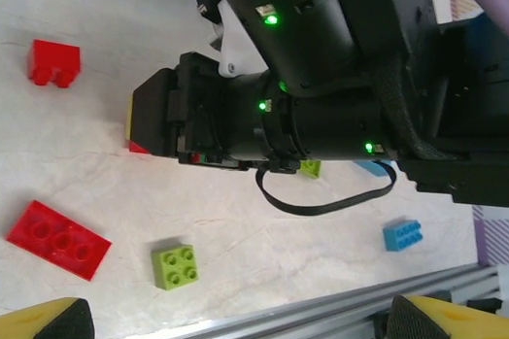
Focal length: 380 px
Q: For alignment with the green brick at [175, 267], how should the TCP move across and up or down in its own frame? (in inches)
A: 2.0 left; 5.5 down
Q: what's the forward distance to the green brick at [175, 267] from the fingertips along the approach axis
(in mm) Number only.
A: 184
